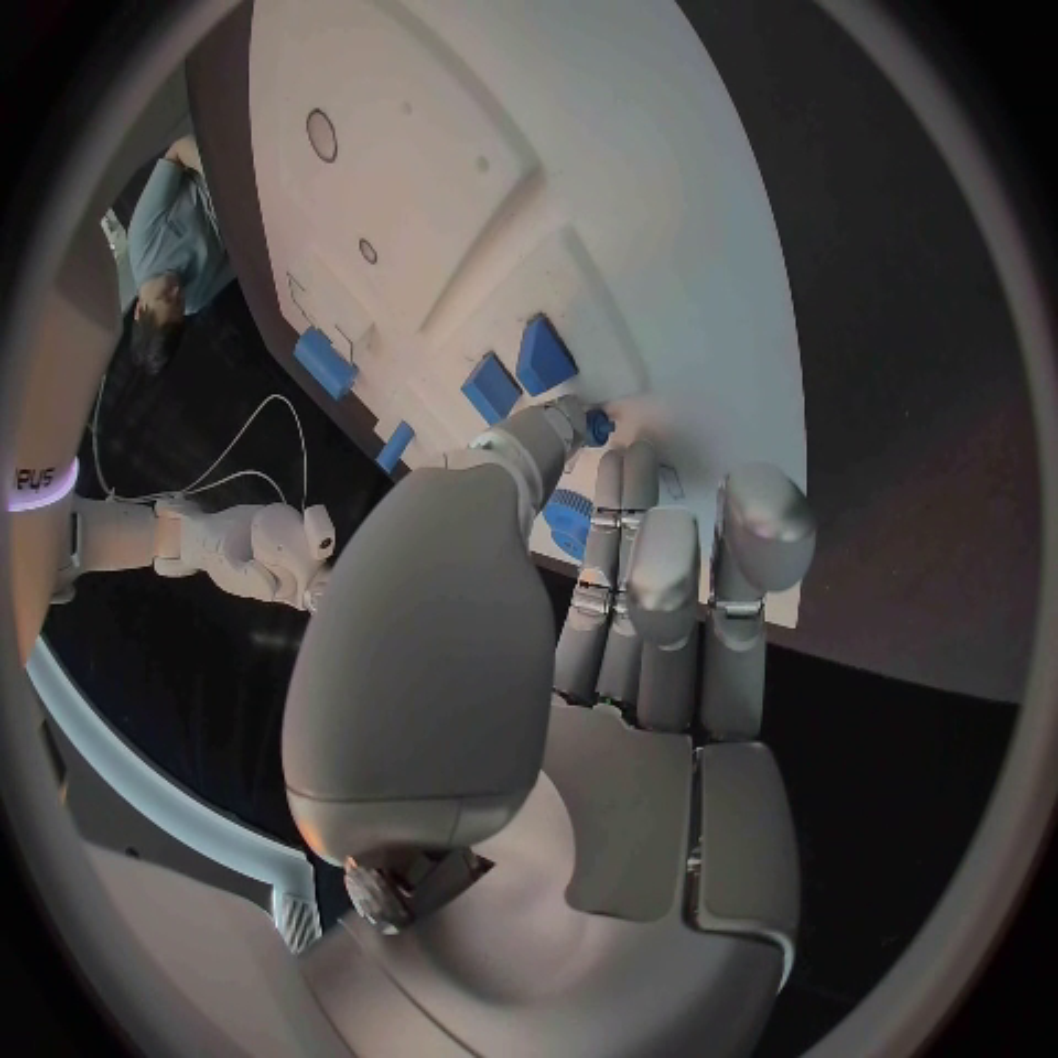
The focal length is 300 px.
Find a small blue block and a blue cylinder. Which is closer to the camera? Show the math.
Small blue block: pixel (545, 362), depth: about 9.7 cm
Blue cylinder: pixel (402, 435), depth: about 23.1 cm
Compare the depths: 9.7 < 23.1
Closer: small blue block
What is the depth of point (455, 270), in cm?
9.5
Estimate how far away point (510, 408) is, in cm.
13.2
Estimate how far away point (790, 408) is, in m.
0.07
